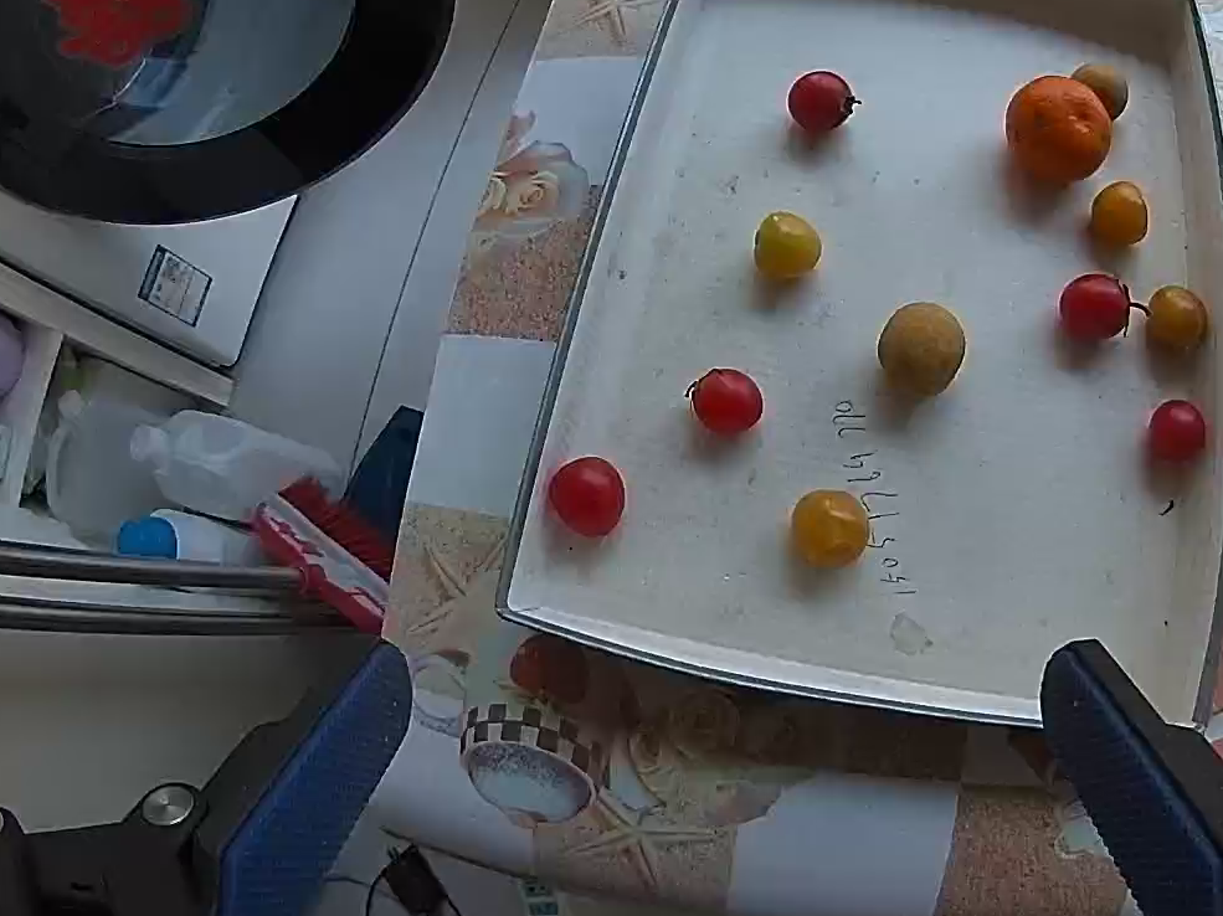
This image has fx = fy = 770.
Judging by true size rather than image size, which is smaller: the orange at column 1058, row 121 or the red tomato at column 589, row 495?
red tomato
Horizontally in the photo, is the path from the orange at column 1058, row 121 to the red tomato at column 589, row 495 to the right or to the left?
left
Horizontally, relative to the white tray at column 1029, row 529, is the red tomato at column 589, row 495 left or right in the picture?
left
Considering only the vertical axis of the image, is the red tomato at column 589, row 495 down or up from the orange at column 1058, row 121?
down
